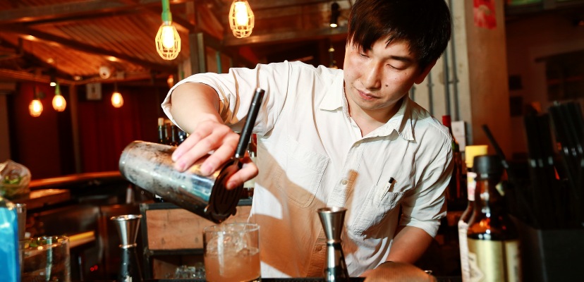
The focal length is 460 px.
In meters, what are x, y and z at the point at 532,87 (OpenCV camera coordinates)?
(3.49, -0.77, 6.62)

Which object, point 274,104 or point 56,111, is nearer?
point 274,104

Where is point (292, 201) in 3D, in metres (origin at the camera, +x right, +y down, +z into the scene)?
(0.00, 0.20, 1.50)

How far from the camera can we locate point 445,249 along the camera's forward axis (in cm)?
255

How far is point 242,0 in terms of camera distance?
3244mm

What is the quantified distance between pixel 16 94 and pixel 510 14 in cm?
895

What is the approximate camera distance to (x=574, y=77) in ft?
20.3

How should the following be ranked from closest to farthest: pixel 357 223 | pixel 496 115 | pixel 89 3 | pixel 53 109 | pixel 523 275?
pixel 523 275 → pixel 357 223 → pixel 496 115 → pixel 89 3 → pixel 53 109

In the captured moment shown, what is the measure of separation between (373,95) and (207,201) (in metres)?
0.66

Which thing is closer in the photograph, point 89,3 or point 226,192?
point 226,192

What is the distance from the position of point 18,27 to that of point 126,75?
11.7 feet

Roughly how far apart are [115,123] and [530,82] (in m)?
9.16

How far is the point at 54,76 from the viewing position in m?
7.72

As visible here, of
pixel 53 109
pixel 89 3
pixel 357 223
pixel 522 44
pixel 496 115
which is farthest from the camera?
pixel 53 109

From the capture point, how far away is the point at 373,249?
1.55 metres

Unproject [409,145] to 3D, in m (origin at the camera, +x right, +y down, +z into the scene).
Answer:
(0.38, 0.01, 1.50)

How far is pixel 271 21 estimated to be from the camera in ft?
18.7

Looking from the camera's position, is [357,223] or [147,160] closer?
[147,160]

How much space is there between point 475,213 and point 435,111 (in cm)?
309

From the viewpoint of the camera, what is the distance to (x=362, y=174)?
4.84 feet

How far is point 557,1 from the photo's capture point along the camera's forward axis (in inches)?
163

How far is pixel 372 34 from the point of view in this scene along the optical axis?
125cm

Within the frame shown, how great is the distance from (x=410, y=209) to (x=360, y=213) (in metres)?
0.22
